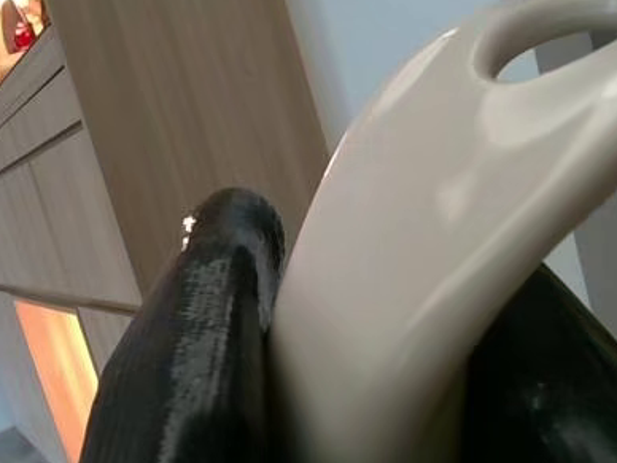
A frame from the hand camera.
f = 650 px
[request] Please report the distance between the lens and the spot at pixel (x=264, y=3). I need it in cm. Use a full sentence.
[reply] The estimated depth of the spot at pixel (x=264, y=3) from the camera is 110.1 cm.
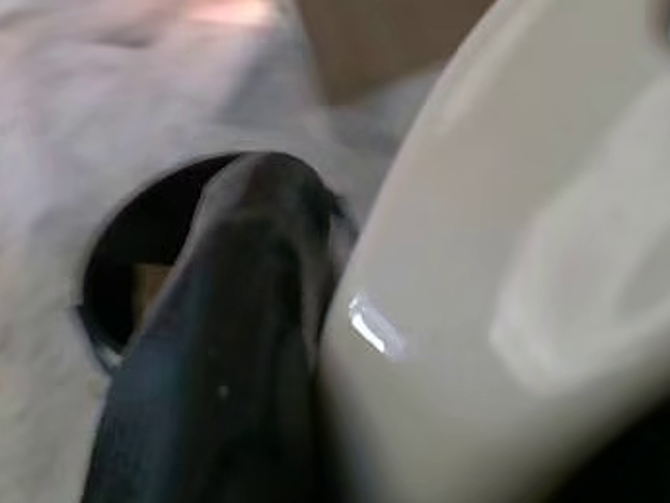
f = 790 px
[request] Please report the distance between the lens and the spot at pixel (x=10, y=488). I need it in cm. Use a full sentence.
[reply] The estimated depth of the spot at pixel (x=10, y=488) from the camera is 96.5 cm.
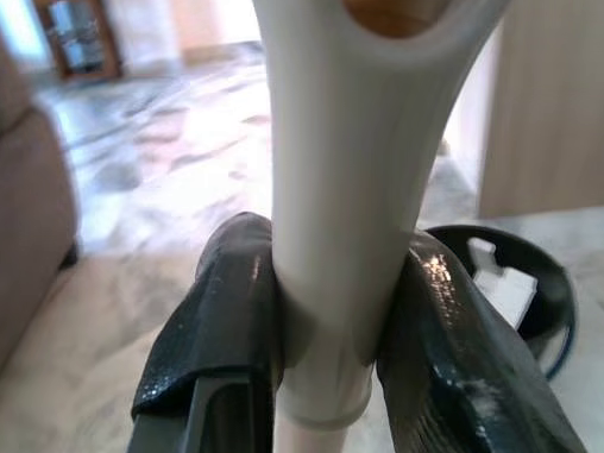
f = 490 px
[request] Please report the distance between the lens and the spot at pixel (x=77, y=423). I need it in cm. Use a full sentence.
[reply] The estimated depth of the spot at pixel (x=77, y=423) from the camera is 90.5 cm.
